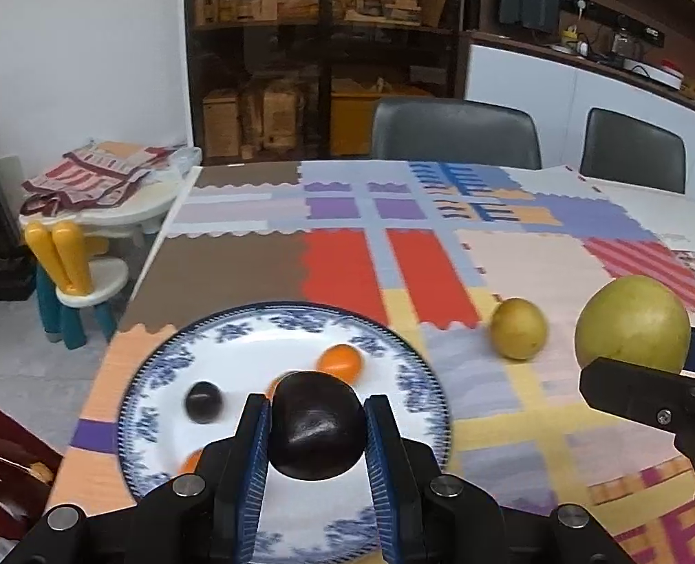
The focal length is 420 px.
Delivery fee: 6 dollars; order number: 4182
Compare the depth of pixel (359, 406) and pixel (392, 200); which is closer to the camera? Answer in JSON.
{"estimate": "pixel (359, 406)"}

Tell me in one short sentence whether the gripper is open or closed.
The gripper is partly open, with its jaws on either side of a dark round object.

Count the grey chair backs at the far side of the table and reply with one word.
Two

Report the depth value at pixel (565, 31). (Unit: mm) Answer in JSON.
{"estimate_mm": 1326}

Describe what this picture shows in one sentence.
A gripper holds a dark round object over a patterned plate on a table with a colorful patchwork-style cover, with more round fruit-like items nearby and chairs behind.

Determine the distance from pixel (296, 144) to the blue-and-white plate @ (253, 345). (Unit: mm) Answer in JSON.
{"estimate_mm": 1180}

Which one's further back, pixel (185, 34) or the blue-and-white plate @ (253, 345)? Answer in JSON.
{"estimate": "pixel (185, 34)"}

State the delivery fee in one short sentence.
The delivery fee is 6 dollars.

